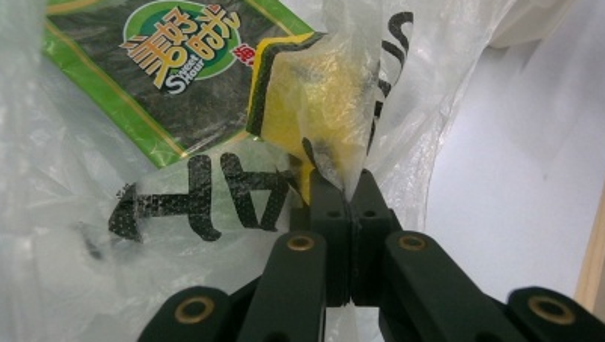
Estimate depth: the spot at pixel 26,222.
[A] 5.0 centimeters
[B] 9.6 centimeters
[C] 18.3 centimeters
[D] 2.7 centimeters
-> [B]
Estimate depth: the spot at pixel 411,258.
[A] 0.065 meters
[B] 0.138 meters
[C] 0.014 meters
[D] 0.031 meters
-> [A]
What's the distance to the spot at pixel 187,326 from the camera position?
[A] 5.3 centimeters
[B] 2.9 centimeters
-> [A]
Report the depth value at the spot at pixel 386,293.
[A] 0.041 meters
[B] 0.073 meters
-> [B]
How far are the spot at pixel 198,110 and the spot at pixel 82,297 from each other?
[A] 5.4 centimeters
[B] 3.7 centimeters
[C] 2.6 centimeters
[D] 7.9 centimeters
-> [D]
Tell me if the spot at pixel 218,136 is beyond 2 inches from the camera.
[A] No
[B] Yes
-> [B]
